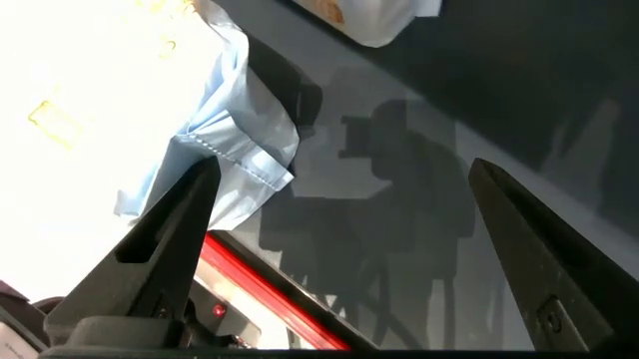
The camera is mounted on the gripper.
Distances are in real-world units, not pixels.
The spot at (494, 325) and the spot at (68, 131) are 0.20 m apart.
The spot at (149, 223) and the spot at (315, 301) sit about 0.12 m from each other.
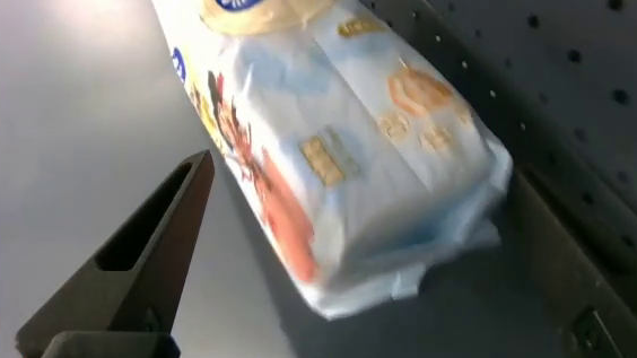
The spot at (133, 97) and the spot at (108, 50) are 0.06 m apart.
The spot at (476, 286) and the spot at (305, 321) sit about 0.09 m from each other.
